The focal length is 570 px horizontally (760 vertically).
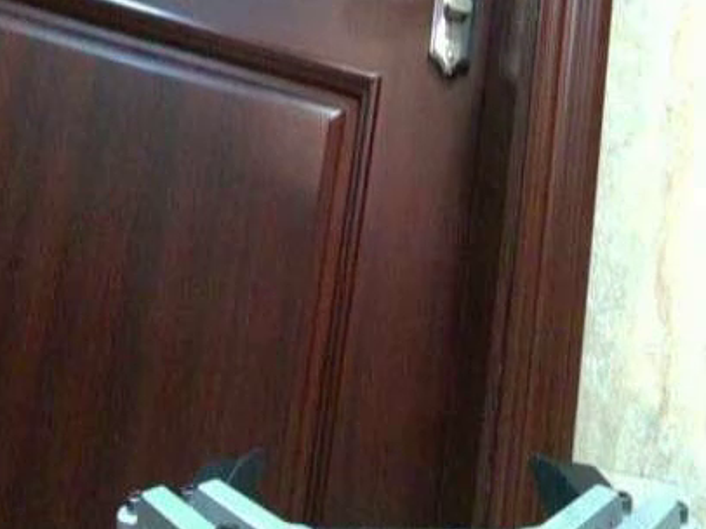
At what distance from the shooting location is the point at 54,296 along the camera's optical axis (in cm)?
54.6

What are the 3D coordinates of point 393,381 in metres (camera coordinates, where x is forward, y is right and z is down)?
(0.578, 0.042, 0.090)

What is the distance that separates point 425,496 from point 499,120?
0.961 feet

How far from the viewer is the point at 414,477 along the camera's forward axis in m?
0.57

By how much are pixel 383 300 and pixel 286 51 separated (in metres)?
0.22

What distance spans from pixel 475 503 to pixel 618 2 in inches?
14.89

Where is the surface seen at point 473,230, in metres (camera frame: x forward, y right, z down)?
(0.584, 0.125, -0.026)

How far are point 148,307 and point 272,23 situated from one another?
0.25 meters

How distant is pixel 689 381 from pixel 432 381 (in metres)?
0.24

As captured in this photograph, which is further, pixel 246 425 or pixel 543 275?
pixel 246 425

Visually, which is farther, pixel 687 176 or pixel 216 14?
pixel 216 14

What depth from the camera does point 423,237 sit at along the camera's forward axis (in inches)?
23.44

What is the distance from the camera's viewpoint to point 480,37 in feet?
2.03

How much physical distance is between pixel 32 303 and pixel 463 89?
462 millimetres

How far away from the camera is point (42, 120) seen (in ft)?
1.84

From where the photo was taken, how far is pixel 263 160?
1.916ft

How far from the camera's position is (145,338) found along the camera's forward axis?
55.3 cm

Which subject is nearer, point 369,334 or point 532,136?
point 532,136

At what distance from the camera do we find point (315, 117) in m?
0.59

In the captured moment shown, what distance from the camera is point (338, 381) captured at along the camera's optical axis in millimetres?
572

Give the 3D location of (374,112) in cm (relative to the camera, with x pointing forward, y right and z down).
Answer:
(60.2, 2.3, -12.1)
